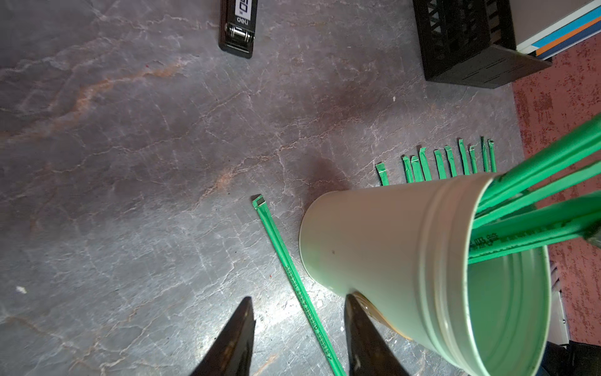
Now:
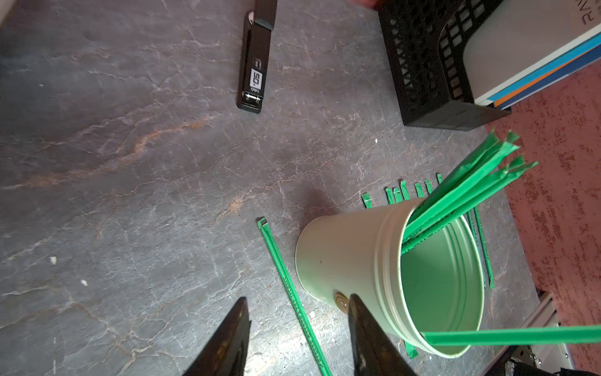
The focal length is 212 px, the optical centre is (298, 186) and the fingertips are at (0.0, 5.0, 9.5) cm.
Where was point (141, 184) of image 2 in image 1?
[91, 156]
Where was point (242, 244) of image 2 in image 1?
[234, 229]
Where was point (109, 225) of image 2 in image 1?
[49, 213]
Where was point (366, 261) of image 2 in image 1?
[405, 262]
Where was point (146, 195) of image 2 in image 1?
[100, 171]
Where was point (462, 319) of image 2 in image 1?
[518, 326]
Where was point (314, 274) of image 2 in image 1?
[323, 265]
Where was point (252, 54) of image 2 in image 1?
out of view
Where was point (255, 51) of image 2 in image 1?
out of view
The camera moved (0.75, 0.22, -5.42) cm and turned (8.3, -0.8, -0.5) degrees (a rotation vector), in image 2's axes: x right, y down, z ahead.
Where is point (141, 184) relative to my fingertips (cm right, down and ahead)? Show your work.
In image 1: (91, 156)
Lens distortion: small
With the camera's turn undone = (91, 156) rotated by (-8.3, 0.8, 0.5) degrees = (99, 185)
Disparity in x = 99 - 141 = -42 px
Pixels from centre = 99 - 298 = -199 px
Depth = (focal length · move right - pixels from centre · move ahead) / disparity = (212 · 0.75 - (-199) · (-5.42)) / (-42) = (159 - 1078.58) / (-42) = -919.58 / (-42) = 21.9 cm
Right of the camera = (x - centre x) · depth / focal length = (141 - 298) · 21.9 / 212 = -16.2 cm
Down from the camera = (y - centre y) · depth / focal length = (184 - 186) · 21.9 / 212 = -0.2 cm
Offset = (right, down, depth) - fingertips = (-16.2, -0.2, 21.9) - (0.0, 5.0, 9.5) = (-16.2, -5.2, 12.4) cm
Between the fingers? no
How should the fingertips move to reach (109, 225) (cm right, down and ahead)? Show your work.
In image 1: (49, 213)
Lens distortion: small
With the camera's turn undone = (49, 213) rotated by (-8.3, 0.8, 0.5) degrees = (49, 242)
Disparity in x = 49 - 109 = -60 px
Pixels from centre = 49 - 298 = -249 px
Depth = (focal length · move right - pixels from centre · move ahead) / disparity = (212 · 0.75 - (-249) · (-5.42)) / (-60) = (159 - 1349.58) / (-60) = -1190.58 / (-60) = 19.8 cm
Right of the camera ≈ -17.7 cm
Down from the camera ≈ 3.4 cm
Offset = (right, down, depth) - fingertips = (-17.7, 3.4, 19.8) - (0.0, 5.0, 9.5) = (-17.7, -1.6, 10.3) cm
Between the fingers? no
